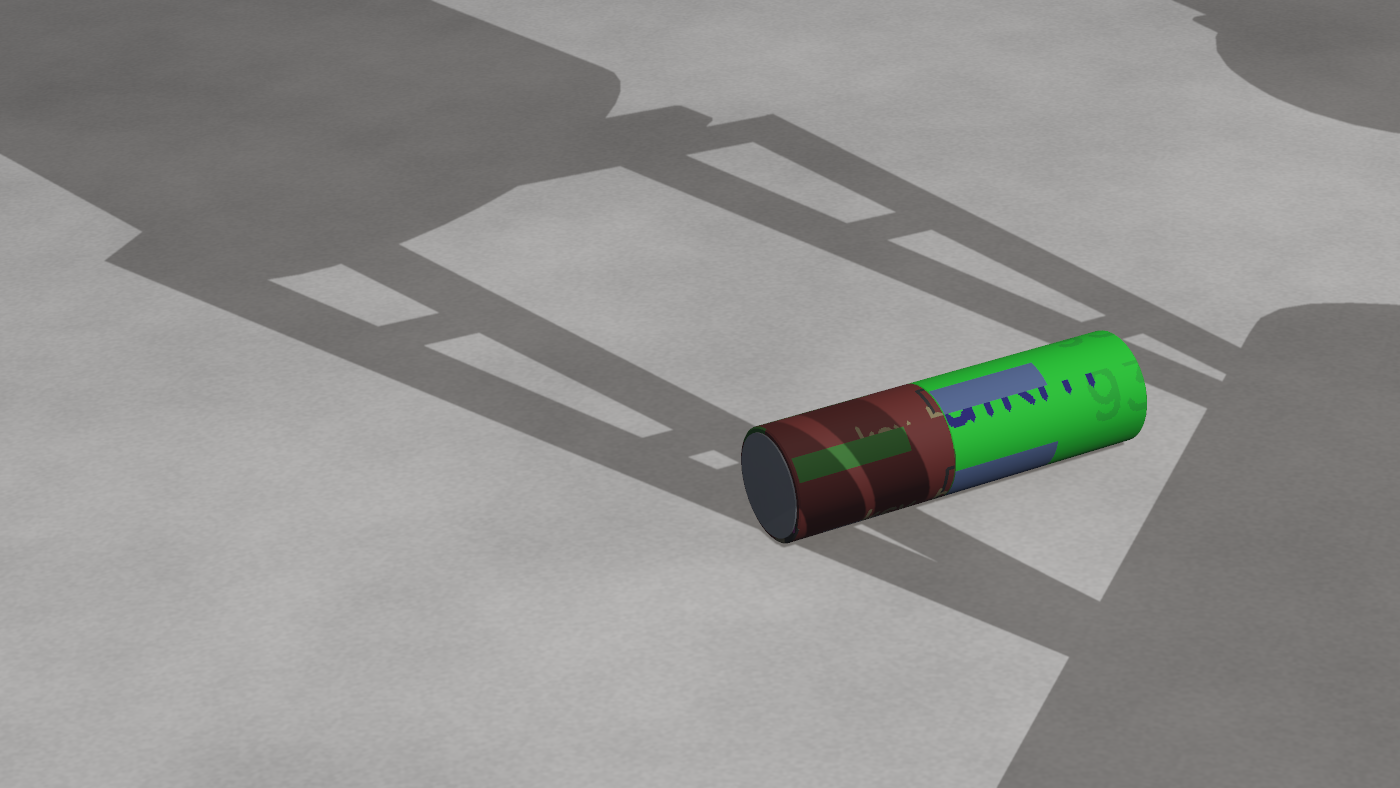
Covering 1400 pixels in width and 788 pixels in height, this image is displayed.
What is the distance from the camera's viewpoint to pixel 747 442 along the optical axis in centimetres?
30.9

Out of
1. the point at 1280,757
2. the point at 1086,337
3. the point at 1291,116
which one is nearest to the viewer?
the point at 1280,757

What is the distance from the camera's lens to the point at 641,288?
377 millimetres

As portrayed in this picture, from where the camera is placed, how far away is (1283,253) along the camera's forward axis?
37.9cm

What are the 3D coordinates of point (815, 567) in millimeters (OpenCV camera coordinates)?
(13, 20, 303)

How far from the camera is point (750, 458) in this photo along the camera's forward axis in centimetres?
30.9

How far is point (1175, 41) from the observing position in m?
0.466

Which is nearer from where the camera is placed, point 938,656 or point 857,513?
point 938,656

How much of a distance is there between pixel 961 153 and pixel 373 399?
0.119 metres

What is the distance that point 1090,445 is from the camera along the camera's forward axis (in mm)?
320

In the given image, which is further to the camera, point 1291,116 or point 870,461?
point 1291,116

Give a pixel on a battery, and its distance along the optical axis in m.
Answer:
[941, 435], 0.308 m

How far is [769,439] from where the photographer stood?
303 millimetres

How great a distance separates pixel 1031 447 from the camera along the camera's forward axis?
0.314 m

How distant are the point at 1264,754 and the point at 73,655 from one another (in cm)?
13.1

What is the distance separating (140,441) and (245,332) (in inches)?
1.34

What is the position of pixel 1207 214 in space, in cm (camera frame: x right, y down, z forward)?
(7.7, -2.7, 39.4)
